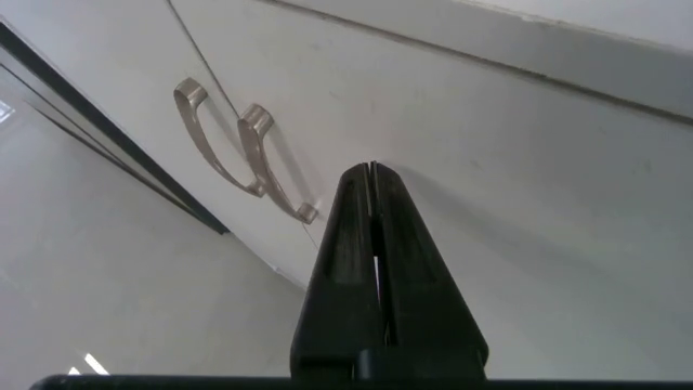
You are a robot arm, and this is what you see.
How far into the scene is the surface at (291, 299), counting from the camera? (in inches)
about 32 inches

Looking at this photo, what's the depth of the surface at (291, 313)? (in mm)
about 808 millimeters

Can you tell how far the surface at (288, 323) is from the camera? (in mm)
about 797 millimeters

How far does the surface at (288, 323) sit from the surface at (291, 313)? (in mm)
about 22 millimeters

